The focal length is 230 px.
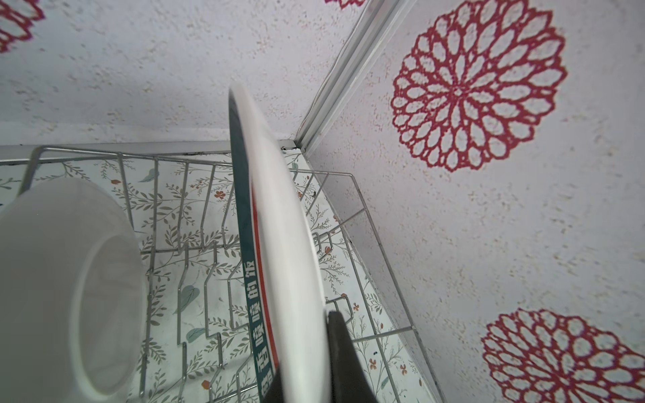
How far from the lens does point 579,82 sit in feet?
0.779

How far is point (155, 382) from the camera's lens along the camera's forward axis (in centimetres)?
21.7

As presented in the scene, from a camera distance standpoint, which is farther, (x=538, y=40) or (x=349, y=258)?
(x=349, y=258)

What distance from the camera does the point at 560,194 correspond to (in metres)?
0.262

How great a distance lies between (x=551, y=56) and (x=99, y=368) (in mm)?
473

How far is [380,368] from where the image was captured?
0.342 meters

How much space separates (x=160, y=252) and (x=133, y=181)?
0.336 ft

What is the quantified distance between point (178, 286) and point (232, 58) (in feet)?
0.979

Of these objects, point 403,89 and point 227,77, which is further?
point 403,89

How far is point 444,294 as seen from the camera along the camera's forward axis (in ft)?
1.250

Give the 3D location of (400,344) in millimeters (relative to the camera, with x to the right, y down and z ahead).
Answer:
(137, 234, 382)

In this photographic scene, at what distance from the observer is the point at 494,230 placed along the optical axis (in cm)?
31.6

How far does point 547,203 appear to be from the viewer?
27.1cm

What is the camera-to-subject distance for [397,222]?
16.72 inches

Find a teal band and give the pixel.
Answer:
(247,229)

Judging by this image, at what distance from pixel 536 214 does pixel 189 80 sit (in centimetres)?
49.4

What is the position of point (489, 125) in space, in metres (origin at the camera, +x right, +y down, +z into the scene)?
(0.226, -0.089, 0.300)

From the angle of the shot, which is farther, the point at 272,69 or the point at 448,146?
the point at 272,69
